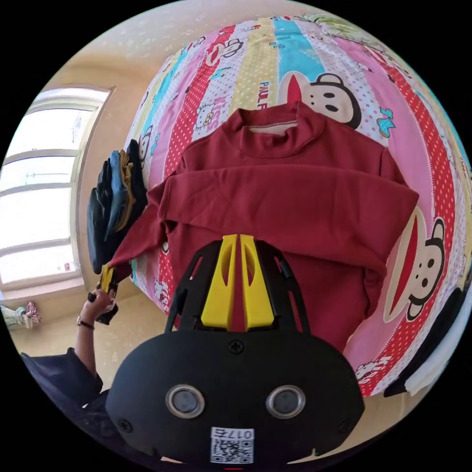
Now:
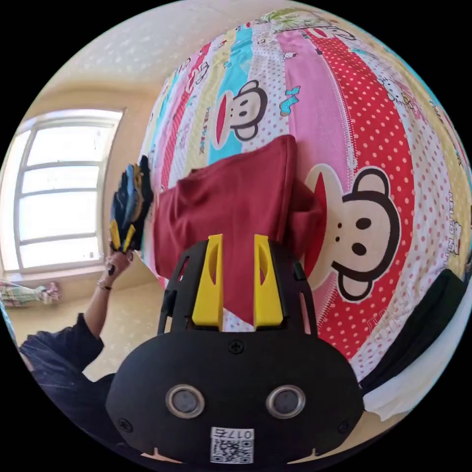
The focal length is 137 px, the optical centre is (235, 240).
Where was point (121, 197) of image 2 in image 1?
[102, 196]
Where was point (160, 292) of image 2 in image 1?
[149, 307]
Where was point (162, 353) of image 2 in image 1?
on the gripper
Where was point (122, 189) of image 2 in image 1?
[103, 184]
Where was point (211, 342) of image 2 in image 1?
on the gripper
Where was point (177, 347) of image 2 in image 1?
on the gripper
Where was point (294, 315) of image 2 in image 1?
on the gripper
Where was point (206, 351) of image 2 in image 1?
on the gripper
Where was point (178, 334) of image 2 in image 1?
on the gripper
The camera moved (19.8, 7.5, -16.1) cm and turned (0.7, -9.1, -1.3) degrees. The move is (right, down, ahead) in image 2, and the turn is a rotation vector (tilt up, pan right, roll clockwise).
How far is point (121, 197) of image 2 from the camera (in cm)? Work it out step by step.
In image 1: (102, 196)
Lens distortion: too large to triangulate
Estimated depth ≈ 53.7 cm
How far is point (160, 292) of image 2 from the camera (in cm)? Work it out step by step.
In image 1: (149, 307)
Lens distortion: too large to triangulate
Estimated depth ≈ 155.8 cm
